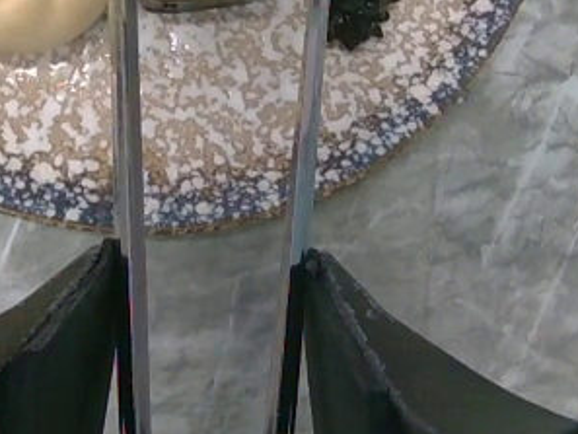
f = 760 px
Range to the surface at 425,343? A rough figure will do. 10 cm
depth of the surface at 567,355
A rough figure will do. 28 cm
More than 20 cm between the camera and the surface at 497,65? Return a boolean. true
